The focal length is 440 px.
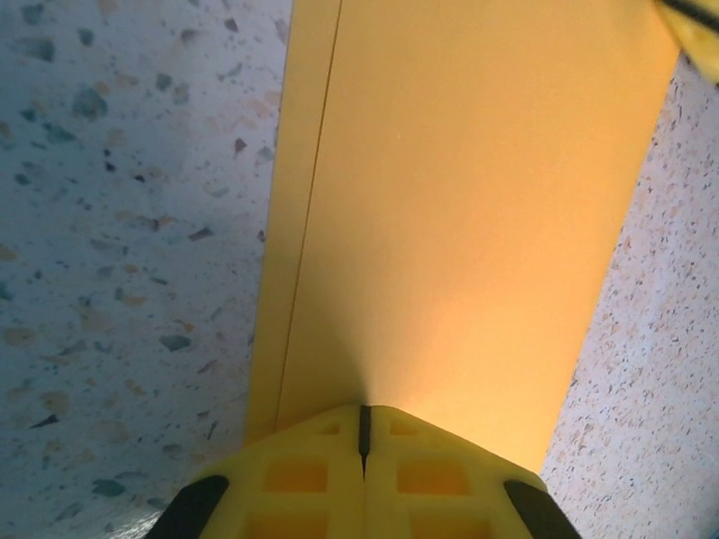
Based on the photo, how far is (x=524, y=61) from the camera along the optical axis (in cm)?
8.5

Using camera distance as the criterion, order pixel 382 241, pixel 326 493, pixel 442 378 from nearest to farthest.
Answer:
pixel 326 493 → pixel 382 241 → pixel 442 378

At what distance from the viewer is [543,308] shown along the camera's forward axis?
0.12m

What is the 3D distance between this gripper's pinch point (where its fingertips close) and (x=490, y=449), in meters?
0.05

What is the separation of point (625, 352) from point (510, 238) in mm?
86

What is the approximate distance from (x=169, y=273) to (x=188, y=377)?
18 mm

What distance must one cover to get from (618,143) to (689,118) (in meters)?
0.04

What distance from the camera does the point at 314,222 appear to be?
0.07 metres

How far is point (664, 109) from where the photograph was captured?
11.6 centimetres

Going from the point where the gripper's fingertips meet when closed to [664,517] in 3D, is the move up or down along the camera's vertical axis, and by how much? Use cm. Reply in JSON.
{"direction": "down", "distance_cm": 10.6}

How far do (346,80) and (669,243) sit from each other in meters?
0.13

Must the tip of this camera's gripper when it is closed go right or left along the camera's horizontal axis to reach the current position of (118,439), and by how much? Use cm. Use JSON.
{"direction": "left", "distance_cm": 3.9}

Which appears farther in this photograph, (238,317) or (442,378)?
(442,378)

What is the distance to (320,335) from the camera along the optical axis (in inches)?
3.19

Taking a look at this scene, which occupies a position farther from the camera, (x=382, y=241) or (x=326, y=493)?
(x=382, y=241)

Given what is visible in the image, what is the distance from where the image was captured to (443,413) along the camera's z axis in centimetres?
10.7

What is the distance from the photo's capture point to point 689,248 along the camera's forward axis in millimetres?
152

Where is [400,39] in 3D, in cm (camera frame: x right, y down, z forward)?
(0.7, -3.7, 7.0)

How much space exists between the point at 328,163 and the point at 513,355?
7.5 cm

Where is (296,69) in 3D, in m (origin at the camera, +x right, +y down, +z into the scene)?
(-0.009, -0.029, 0.064)

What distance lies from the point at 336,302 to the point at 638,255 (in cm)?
10.6

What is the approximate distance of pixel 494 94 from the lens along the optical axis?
84 mm

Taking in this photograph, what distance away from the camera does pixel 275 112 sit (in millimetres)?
65

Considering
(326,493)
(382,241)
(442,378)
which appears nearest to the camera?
(326,493)

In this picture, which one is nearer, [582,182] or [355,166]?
[355,166]

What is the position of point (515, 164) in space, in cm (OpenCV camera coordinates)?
(3.3, -2.2, 9.3)

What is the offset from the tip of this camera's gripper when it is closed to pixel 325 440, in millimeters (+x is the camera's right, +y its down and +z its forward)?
(-7, -5, -19)
